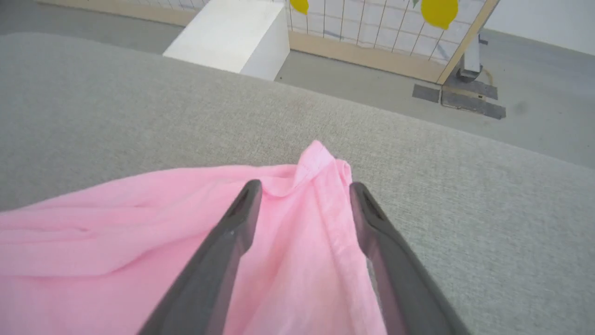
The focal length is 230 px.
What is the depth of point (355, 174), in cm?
16.6
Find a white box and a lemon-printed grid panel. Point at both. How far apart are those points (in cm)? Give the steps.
White box: pixel (232, 36), depth ≈ 56.9 cm
Lemon-printed grid panel: pixel (395, 28), depth ≈ 55.7 cm
Gap across the image ≈ 40.2 cm
Depth gap = 56.9 − 55.7 = 1.2 cm
Distance = √(gap across the image² + depth gap²) = √(40.2² + 1.2²) = 40.2 cm
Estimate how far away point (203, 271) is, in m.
0.063
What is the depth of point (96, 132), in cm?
19.1
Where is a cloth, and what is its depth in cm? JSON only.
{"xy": [115, 260], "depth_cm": 12.8}
